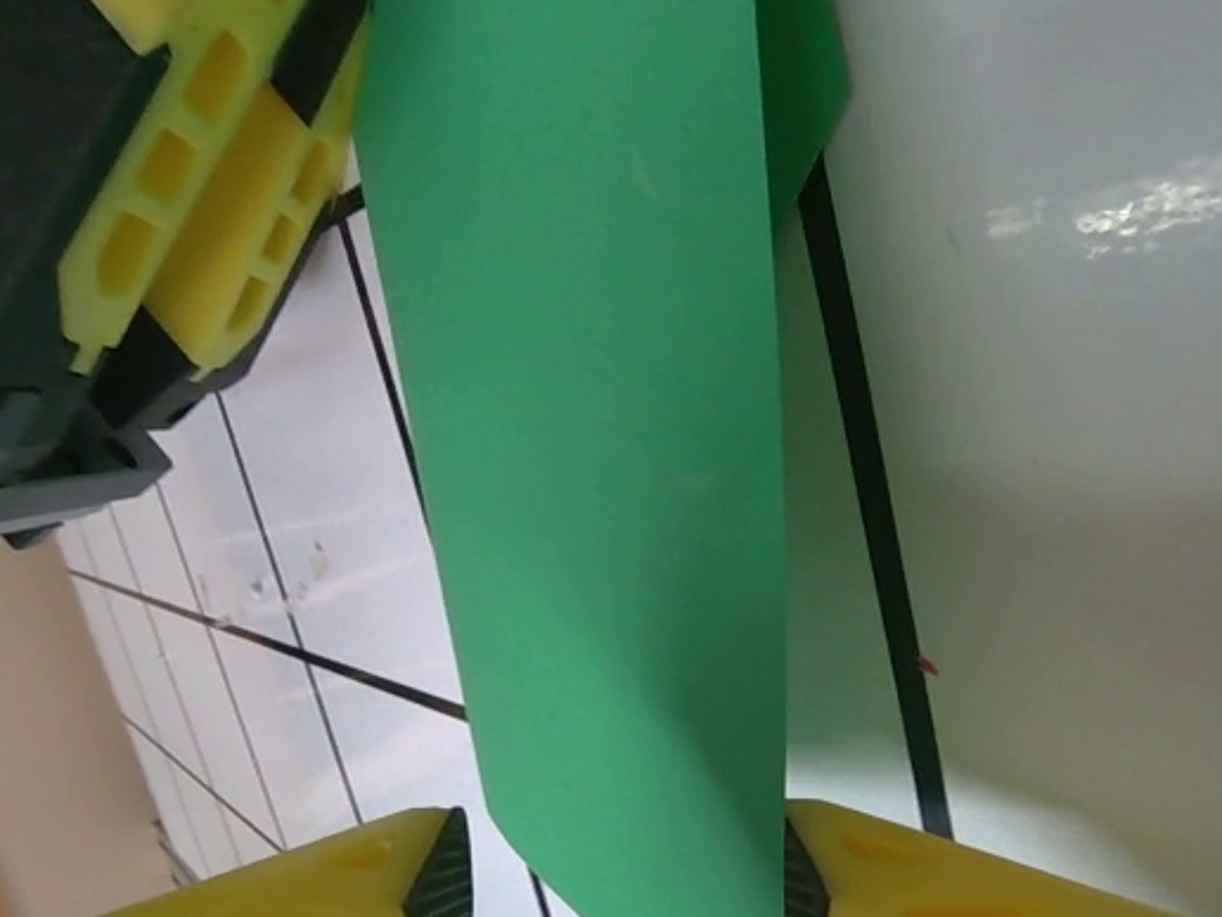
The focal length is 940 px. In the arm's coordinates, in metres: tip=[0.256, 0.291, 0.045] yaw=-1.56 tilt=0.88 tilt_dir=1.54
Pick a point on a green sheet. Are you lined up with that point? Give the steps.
Green sheet: at (571, 174)
Going straight down, the gripper lands at: (735, 772)
Error right in the picture ≈ -0.029 m
Error up in the picture ≈ 0.060 m
Picture right, in the arm's axes = (cos(yaw), sin(yaw)) = (cos(-1.56), sin(-1.56)) = (0.011, -1.000)
Picture up, in the arm's axes = (-sin(yaw), cos(yaw)) = (1.000, 0.011)
Move = error right × picture right + error up × picture up = -0.029 × (0.011, -1.000) + 0.060 × (1.000, 0.011) = (0.060, 0.030) m
Goal = tip + move = (0.256, 0.291) + (0.060, 0.030) = (0.316, 0.321) m
Length of the move = √(0.060² + 0.030²) = 0.067 m
Lined up (within 0.02 m)? 0.067 ≥ 0.02, so no
